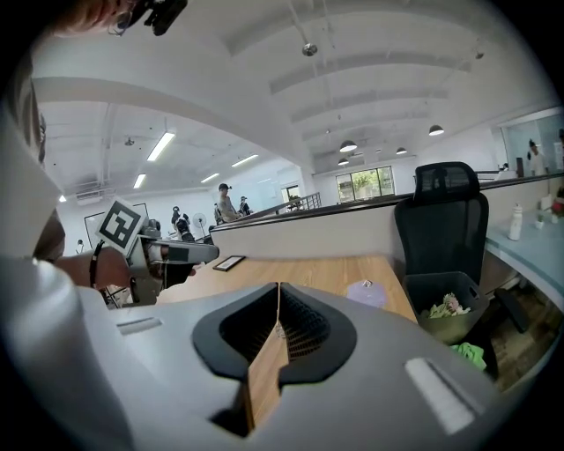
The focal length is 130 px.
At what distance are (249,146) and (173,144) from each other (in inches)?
113.78

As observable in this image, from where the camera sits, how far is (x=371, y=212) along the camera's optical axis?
1.918ft

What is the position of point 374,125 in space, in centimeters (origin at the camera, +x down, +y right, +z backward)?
(-388.9, 380.6, -404.6)

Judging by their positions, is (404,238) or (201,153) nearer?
(404,238)

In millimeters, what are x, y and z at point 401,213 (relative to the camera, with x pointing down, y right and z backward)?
(-36, 562, -498)

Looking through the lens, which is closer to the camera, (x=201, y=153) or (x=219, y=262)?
(x=219, y=262)

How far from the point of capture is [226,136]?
12.829 feet

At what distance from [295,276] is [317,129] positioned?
559.3cm

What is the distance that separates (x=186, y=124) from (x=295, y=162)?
3452 mm

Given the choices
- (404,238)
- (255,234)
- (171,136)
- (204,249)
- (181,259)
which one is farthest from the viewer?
(171,136)

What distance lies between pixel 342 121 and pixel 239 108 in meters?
4.330

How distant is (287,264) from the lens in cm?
75.1

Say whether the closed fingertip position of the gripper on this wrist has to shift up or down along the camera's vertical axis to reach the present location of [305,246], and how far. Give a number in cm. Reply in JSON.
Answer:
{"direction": "down", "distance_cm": 9.3}

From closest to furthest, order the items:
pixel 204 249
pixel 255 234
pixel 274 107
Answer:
pixel 204 249, pixel 255 234, pixel 274 107

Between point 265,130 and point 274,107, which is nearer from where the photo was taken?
point 265,130

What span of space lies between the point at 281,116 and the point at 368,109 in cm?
299.5

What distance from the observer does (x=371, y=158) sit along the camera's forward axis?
17.001 ft

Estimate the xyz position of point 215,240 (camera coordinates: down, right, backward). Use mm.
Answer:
(165, -576, -1097)

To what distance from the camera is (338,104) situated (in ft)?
9.994

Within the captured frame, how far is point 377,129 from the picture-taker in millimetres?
4291

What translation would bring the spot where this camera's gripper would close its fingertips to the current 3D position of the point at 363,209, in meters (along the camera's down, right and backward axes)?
(-0.113, 0.415, -0.492)

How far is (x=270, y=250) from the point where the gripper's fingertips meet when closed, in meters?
0.783

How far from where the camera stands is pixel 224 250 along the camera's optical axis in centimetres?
108.4

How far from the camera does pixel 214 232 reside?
107.7cm

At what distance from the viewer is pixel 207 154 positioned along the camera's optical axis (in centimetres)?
476.0

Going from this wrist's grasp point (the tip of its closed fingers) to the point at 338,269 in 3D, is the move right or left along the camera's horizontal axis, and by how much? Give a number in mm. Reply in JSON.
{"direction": "right", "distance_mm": 279}

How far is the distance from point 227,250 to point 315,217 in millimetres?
777
